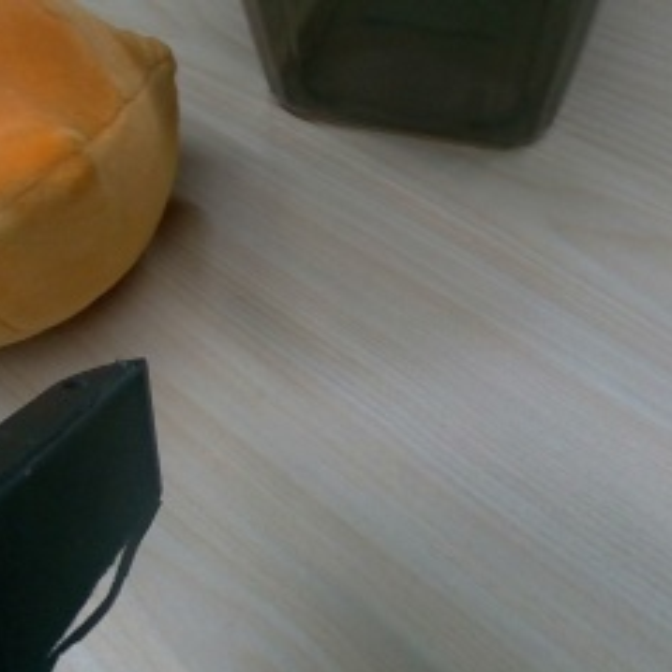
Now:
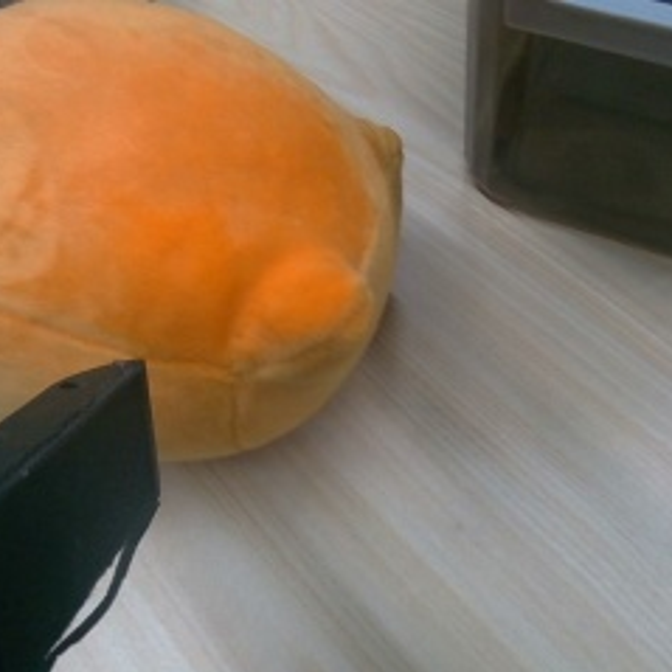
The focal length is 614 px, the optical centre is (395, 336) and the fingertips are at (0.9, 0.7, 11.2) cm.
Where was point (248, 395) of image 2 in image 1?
out of view
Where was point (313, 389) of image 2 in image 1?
[55, 249]
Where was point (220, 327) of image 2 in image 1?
out of view
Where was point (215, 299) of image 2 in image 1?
out of view
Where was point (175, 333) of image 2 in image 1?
out of view
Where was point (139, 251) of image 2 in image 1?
out of view
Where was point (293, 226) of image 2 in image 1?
[6, 94]
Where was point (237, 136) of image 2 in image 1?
out of view
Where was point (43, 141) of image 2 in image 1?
out of view
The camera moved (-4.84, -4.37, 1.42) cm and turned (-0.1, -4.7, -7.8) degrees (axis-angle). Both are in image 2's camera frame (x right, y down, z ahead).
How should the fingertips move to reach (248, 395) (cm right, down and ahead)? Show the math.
In image 1: out of view, so can't triangulate
Depth: about 13.3 cm
Right of the camera = (x - centre x) * depth / focal length = (248 - 395) * 13.3 / 614 = -3.2 cm
Down from the camera = (y - centre y) * depth / focal length = (395 - 336) * 13.3 / 614 = 1.3 cm
Offset = (right, down, depth) - fingertips = (-3.2, 1.3, 13.3) - (0.9, 0.7, 11.2) = (-4.1, 0.6, 2.1) cm
Between the fingers? no
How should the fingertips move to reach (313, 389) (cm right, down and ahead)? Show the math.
In image 1: (55, 249)
Lens distortion: small
With the camera's turn undone = (55, 249) rotated by (0.1, 4.7, 7.8) degrees = (132, 211)
Disparity in x = 132 - 313 = -181 px
Pixels from centre = 132 - 395 = -263 px
Depth = (focal length * move right - pixels from centre * move ahead) / disparity = (614 * (-4.84) - (-263) * 1.42) / (-181) = (-2971.76 - (-373.46)) / (-181) = -2598.3 / (-181) = 14.4 cm
Right of the camera = (x - centre x) * depth / focal length = (313 - 395) * 14.4 / 614 = -1.9 cm
Down from the camera = (y - centre y) * depth / focal length = (389 - 336) * 14.4 / 614 = 1.2 cm
Offset = (right, down, depth) - fingertips = (-1.9, 1.2, 14.4) - (0.9, 0.7, 11.2) = (-2.8, 0.5, 3.2) cm
Between the fingers? no
